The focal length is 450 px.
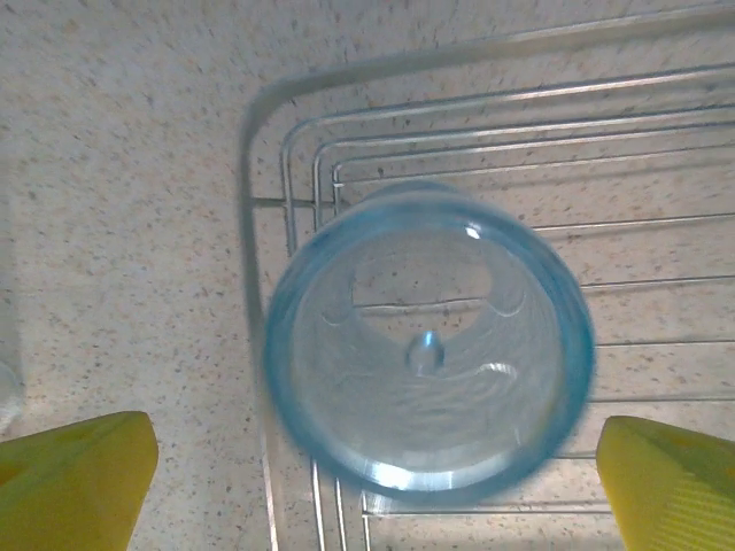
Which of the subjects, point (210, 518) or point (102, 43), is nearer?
point (102, 43)

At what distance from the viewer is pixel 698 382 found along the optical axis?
0.791 feet

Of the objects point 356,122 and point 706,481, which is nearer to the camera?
point 706,481

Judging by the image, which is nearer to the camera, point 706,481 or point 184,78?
point 706,481

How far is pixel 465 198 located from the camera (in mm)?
237

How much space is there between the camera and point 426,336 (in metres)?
0.252

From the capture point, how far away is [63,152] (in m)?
0.263

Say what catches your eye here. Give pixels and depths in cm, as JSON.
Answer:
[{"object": "pale blue cup", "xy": [427, 357], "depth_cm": 25.0}]

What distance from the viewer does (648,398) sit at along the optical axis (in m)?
0.245

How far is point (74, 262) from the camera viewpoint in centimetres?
27.1

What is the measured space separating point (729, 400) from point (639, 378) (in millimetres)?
49

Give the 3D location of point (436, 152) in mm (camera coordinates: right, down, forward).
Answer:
(37, -66, 240)

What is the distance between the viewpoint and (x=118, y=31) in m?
0.250

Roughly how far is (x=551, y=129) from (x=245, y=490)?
27.7 cm

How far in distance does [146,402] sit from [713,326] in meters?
0.330

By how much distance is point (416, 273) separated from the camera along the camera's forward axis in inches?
9.84

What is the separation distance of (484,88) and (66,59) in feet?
0.780

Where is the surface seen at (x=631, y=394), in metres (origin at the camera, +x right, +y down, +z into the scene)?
(0.146, 0.066, 0.246)
